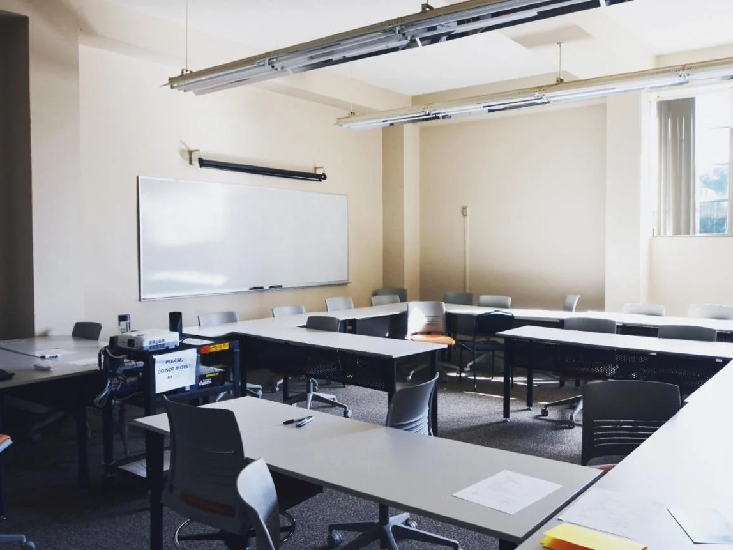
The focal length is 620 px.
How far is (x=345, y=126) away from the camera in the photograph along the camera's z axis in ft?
23.1

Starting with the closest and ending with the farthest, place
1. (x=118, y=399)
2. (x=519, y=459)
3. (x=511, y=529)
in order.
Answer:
(x=511, y=529) → (x=519, y=459) → (x=118, y=399)

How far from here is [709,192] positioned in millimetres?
7303

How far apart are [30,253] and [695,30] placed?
21.8ft

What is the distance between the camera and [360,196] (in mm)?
8700

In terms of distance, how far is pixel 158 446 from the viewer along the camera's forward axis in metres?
2.87

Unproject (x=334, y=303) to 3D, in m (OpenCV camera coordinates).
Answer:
(-0.37, 0.33, 7.24)

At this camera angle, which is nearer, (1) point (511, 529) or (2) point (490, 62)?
(1) point (511, 529)

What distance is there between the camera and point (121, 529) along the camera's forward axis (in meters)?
3.36

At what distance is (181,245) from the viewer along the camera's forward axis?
21.4 ft

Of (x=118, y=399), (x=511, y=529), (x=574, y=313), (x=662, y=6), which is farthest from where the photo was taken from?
(x=574, y=313)

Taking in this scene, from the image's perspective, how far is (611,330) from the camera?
552 cm

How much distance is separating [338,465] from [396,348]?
227 centimetres

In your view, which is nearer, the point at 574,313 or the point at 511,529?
the point at 511,529

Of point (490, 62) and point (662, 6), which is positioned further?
point (490, 62)

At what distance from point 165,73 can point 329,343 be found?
346 cm

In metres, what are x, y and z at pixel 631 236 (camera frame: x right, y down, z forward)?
(3.11, -0.46, 7.23)

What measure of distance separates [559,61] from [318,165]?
3.31 metres

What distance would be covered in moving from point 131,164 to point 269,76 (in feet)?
6.52

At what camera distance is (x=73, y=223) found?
17.9 ft

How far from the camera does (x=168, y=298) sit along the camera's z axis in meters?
6.42

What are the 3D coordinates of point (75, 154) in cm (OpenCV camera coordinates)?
(-253, -105, 546)

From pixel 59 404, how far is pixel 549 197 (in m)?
6.30
